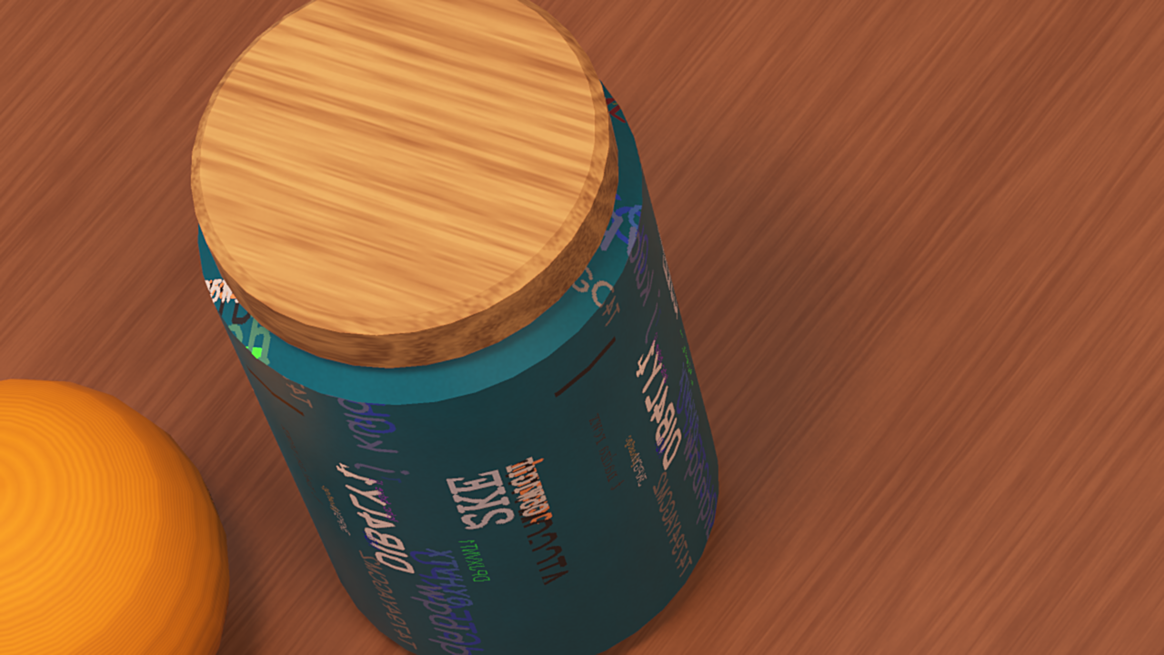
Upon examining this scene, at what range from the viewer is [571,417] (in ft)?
2.290

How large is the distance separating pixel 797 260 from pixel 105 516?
157mm

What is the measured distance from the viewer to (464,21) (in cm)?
69.0

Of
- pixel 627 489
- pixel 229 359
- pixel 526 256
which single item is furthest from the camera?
pixel 229 359

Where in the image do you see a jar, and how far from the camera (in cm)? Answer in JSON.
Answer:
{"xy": [458, 321], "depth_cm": 66.4}

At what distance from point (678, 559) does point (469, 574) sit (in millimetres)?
49

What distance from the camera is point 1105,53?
824 millimetres

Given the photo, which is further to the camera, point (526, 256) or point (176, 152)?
point (176, 152)

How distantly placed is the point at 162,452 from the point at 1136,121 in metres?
0.207

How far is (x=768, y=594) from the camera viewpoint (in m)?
0.776

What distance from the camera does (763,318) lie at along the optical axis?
80.6 cm

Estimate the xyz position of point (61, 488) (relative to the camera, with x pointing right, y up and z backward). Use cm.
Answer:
(-9.3, -2.9, -73.2)

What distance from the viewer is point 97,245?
838 mm

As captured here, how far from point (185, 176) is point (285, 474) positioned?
75 millimetres

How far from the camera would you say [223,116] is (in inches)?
27.09

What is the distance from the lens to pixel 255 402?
0.814 metres

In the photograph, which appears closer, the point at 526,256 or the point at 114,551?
the point at 526,256

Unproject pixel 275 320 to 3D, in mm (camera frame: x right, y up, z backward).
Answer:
(-50, 1, -674)
